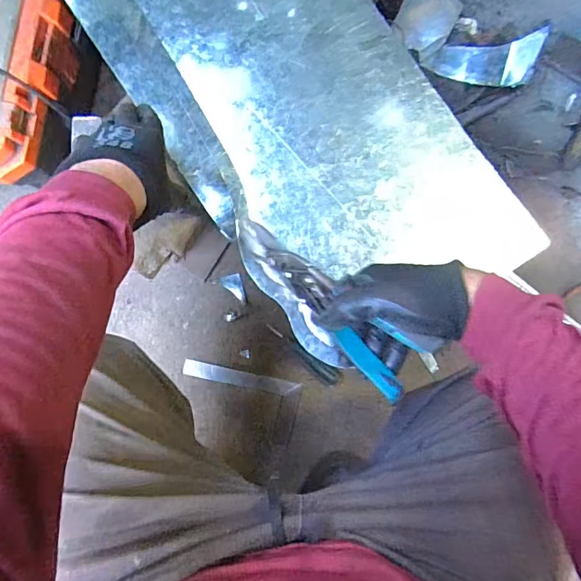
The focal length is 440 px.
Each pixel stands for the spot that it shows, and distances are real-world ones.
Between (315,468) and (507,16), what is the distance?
0.91 metres

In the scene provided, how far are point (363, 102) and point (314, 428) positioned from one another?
538 mm

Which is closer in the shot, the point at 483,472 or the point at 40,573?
the point at 40,573

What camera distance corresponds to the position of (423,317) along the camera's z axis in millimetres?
342

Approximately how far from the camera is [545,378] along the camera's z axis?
0.975 ft

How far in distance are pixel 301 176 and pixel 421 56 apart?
48.8 centimetres

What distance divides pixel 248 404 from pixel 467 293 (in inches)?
20.96

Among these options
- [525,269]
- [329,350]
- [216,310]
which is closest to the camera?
[329,350]

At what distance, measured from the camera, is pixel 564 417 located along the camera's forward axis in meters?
0.29

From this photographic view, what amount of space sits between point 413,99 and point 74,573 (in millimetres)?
583

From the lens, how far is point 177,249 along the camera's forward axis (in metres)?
0.51

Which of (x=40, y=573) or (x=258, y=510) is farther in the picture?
(x=258, y=510)

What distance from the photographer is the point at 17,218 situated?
0.998 ft

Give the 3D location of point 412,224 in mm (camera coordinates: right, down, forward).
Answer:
(139, -75, 495)

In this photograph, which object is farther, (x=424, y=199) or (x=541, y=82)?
(x=541, y=82)

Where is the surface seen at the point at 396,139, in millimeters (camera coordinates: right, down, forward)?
(124, -176, 508)

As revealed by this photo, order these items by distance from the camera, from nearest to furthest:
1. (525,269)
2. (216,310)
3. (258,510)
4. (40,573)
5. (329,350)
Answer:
(40,573), (258,510), (329,350), (216,310), (525,269)

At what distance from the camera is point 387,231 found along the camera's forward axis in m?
0.50

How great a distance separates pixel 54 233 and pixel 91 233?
0.03 metres

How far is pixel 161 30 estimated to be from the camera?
20.02 inches

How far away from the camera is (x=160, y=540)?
38.0 centimetres

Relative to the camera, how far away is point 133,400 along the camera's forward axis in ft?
1.47

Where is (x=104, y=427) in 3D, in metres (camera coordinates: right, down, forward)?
(-0.172, 0.127, 0.403)
